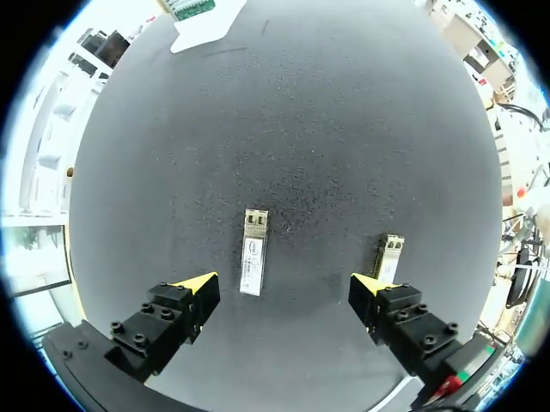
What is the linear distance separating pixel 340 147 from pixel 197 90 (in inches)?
5.45

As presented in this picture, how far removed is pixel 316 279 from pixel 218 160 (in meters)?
0.11

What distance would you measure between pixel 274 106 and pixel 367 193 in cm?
9.3

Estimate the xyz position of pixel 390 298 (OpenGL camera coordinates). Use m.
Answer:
(0.048, -0.040, -0.064)

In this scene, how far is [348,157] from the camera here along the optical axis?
0.12 m

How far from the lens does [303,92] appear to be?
12.0 centimetres

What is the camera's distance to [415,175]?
0.364ft

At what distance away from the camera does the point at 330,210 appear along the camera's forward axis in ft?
0.38

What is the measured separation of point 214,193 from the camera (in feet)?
0.40

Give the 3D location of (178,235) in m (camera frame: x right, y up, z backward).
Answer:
(-0.081, -0.020, -0.122)

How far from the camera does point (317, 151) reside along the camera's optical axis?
11.7 centimetres

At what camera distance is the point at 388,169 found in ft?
0.37

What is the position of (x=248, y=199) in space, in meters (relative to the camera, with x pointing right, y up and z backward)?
(-0.023, 0.007, -0.119)

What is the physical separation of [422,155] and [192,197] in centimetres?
18.5

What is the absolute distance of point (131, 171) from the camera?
129 mm

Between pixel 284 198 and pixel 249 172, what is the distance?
30 mm

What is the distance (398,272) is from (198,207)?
15.6cm

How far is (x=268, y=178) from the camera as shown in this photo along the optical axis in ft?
0.39
